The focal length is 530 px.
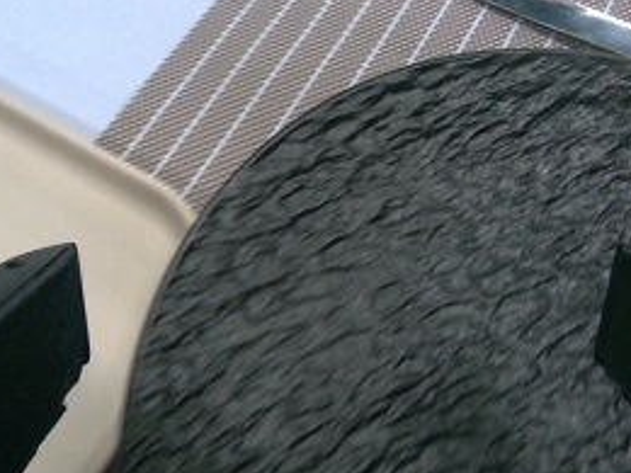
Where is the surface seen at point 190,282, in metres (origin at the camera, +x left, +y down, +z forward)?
(0.031, 0.011, 0.129)

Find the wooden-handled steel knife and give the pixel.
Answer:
(554, 15)

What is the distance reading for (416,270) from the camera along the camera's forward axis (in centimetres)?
14.1

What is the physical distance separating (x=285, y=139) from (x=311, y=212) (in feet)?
0.071

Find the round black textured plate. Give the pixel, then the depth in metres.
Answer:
(455, 304), 0.139 metres

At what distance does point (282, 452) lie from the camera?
0.121 m

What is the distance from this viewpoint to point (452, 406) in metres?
0.130

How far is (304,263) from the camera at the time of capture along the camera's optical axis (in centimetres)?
13.7

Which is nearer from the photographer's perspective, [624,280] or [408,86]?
[624,280]

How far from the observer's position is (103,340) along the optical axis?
14.3cm

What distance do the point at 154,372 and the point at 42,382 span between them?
0.046 m

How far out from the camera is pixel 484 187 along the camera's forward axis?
14.9 cm

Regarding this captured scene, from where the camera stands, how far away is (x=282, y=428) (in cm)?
12.3

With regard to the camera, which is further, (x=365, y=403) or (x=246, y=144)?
(x=246, y=144)

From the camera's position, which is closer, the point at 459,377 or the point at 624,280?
the point at 624,280

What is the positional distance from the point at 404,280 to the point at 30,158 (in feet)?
0.401

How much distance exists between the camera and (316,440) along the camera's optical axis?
124mm

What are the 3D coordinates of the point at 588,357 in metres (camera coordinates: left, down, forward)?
(-0.068, 0.030, 0.136)

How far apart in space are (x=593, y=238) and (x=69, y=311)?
0.431 feet
